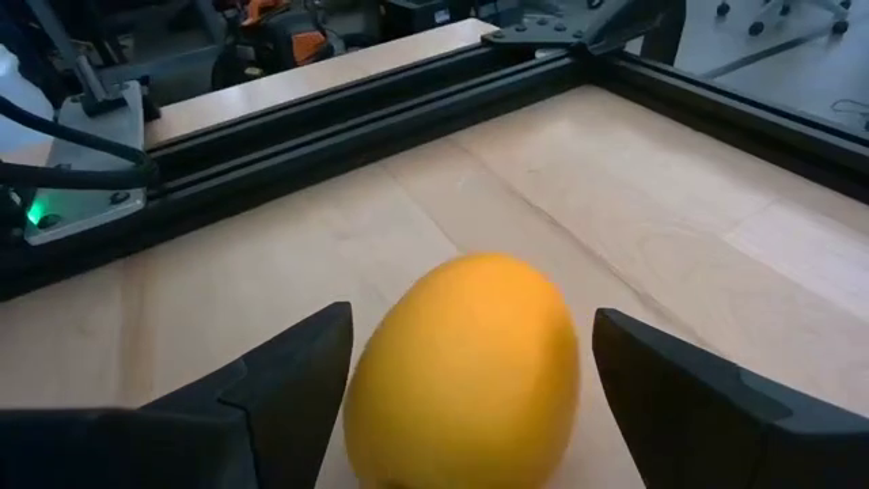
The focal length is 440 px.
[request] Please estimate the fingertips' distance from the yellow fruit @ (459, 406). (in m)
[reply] 0.025 meters
